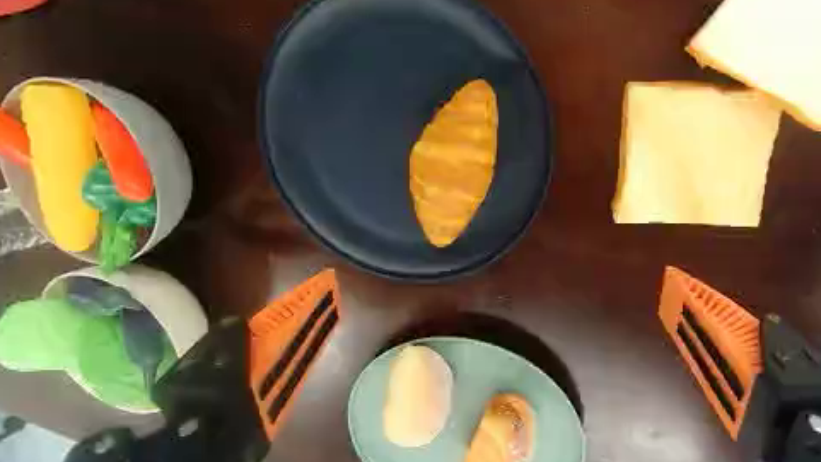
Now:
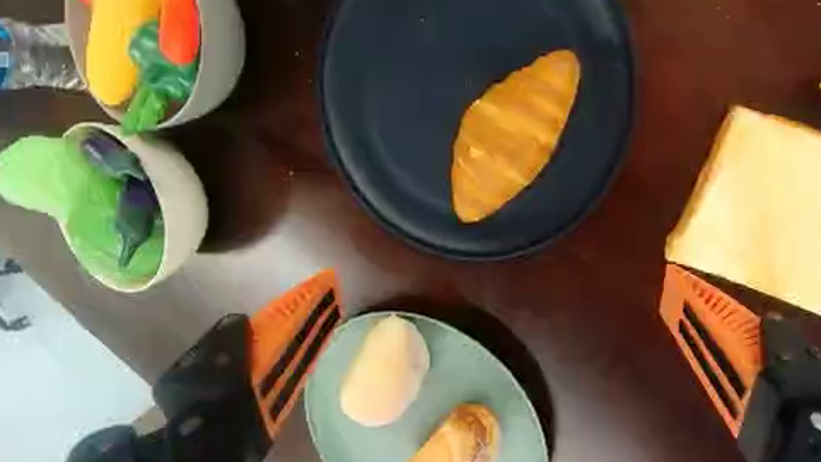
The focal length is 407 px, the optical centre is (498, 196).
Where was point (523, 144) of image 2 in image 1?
[467, 168]
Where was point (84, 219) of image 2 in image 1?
[95, 362]
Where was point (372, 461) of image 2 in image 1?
out of view
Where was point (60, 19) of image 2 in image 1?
[0, 187]
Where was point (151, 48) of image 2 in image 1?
[104, 189]
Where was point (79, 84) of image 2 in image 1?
[40, 240]
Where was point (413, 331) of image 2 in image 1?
[430, 353]
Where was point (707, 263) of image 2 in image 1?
[647, 214]
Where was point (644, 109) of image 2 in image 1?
[557, 107]
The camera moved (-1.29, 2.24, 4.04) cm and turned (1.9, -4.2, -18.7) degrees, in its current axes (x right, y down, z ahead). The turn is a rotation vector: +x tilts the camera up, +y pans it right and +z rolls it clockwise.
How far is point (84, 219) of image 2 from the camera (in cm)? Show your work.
Same point in image 1: (95, 362)
Lens distortion: too large to triangulate
Estimated depth ≈ 35.2 cm
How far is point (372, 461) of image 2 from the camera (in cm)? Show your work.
Same point in image 1: out of view, so can't triangulate
Estimated depth ≈ 42.2 cm
